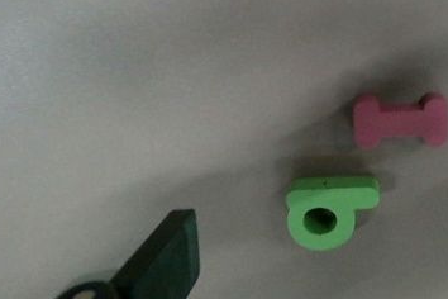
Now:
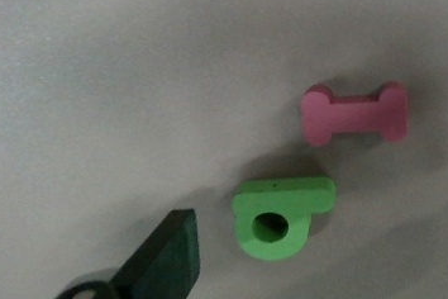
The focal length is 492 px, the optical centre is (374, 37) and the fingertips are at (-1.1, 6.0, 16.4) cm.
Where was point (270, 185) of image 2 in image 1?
[321, 183]
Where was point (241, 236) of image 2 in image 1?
[293, 228]
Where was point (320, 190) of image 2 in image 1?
[367, 188]
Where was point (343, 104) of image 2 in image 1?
[391, 112]
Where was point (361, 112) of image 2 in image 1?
[407, 119]
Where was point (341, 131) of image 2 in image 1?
[388, 136]
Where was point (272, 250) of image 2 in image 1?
[321, 241]
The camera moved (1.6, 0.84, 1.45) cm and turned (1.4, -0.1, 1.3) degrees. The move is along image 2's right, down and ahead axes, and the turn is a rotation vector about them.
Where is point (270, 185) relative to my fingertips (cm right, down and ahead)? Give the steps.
Same point in image 1: (321, 183)
Lens distortion: small
Corrected for the turn = (321, 183) rotated by (-1.4, 0.1, -1.3) degrees = (325, 197)
Shift in x = 325 - 270 = 55 px
Pixels from centre = 325 - 374 = -49 px
Depth = (focal length · move right - pixels from centre · move ahead) / shift = (492 · 1.6 - (-49) · 1.45) / 55 = (787.2 - (-71.05)) / 55 = 858.25 / 55 = 15.6 cm
Right of the camera = (x - centre x) · depth / focal length = (270 - 374) · 15.6 / 492 = -3.3 cm
Down from the camera = (y - centre y) · depth / focal length = (185 - 37) · 15.6 / 492 = 4.7 cm
Offset = (right, down, depth) - fingertips = (-3.3, 4.7, 15.6) - (-1.1, 6.0, 16.4) = (-2.2, -1.3, -0.8) cm
Between the fingers? maybe
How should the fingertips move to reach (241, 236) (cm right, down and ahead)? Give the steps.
Same point in image 1: (293, 228)
Lens distortion: small
Corrected for the turn = (293, 228) rotated by (-1.4, 0.1, -1.3) degrees = (298, 244)
Shift in x = 298 - 241 = 57 px
Pixels from centre = 298 - 374 = -76 px
Depth = (focal length · move right - pixels from centre · move ahead) / shift = (492 · 1.6 - (-76) · 1.45) / 57 = (787.2 - (-110.2)) / 57 = 897.4 / 57 = 15.7 cm
Right of the camera = (x - centre x) · depth / focal length = (241 - 374) · 15.7 / 492 = -4.2 cm
Down from the camera = (y - centre y) · depth / focal length = (236 - 37) · 15.7 / 492 = 6.4 cm
Offset = (right, down, depth) - fingertips = (-4.2, 6.4, 15.7) - (-1.1, 6.0, 16.4) = (-3.1, 0.4, -0.7) cm
Between the fingers? maybe
